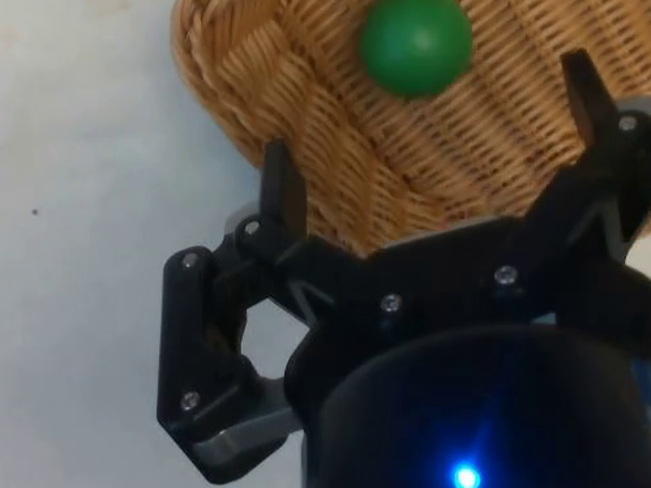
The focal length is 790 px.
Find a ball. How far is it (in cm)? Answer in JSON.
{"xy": [416, 41], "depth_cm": 30.6}
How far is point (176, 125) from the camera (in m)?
0.372
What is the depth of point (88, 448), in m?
0.487
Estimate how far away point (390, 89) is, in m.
0.328
